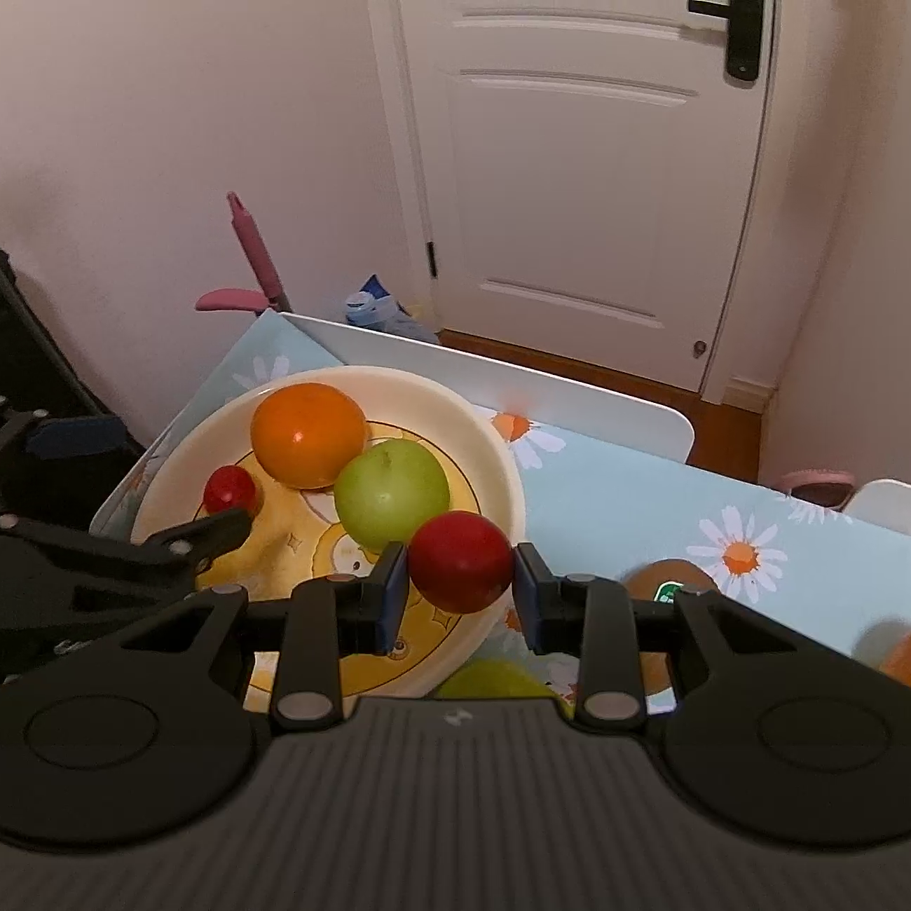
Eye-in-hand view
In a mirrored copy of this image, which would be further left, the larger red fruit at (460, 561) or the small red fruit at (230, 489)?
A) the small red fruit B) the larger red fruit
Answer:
B
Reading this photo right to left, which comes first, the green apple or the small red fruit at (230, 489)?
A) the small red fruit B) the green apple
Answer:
B
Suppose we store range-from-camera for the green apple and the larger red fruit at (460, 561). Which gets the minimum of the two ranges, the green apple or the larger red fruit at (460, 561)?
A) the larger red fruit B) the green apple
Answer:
A
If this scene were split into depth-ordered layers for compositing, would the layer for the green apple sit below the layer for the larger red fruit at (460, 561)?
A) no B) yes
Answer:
B
